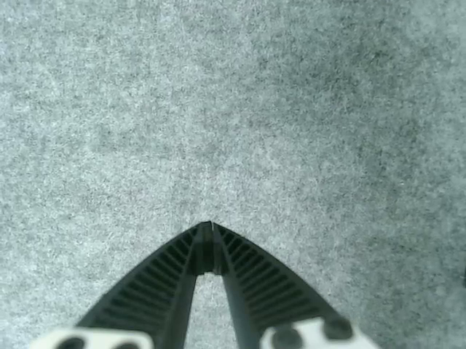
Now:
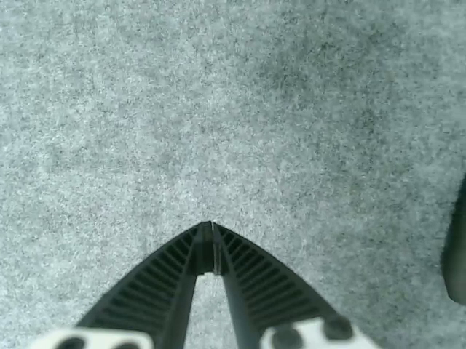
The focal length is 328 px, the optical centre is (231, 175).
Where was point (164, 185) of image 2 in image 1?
[207, 175]
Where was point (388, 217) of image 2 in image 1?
[421, 225]
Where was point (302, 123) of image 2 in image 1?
[348, 126]
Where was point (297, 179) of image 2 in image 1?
[337, 180]
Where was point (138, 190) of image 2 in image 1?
[180, 178]
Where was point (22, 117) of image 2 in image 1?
[75, 95]
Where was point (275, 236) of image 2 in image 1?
[309, 235]
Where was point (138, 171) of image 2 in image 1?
[184, 158]
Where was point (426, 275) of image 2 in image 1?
[451, 285]
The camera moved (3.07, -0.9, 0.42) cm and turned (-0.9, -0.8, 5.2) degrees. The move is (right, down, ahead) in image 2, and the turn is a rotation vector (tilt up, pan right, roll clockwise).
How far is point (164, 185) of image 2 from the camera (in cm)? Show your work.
Same point in image 1: (207, 175)
Lens distortion: small
With the camera's turn undone = (207, 175) rotated by (0.9, 0.8, -5.2) degrees = (211, 172)
Shift in x = 211 - 164 = 47 px
Pixels from centre = 211 - 231 = -20 px
Depth = (focal length * move right - pixels from centre * move ahead) / shift = (328 * 3.07 - (-20) * 0.42) / 47 = (1006.96 - (-8.4)) / 47 = 1015.36 / 47 = 21.6 cm
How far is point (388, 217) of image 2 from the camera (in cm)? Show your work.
Same point in image 1: (421, 225)
Lens distortion: small
With the camera's turn undone = (421, 225) rotated by (0.9, 0.8, -5.2) degrees = (430, 202)
Shift in x = 430 - 388 = 42 px
Pixels from centre = 430 - 231 = 199 px
Depth = (focal length * move right - pixels from centre * move ahead) / shift = (328 * 3.07 - 199 * 0.42) / 42 = (1006.96 - 83.58) / 42 = 923.38 / 42 = 22.0 cm
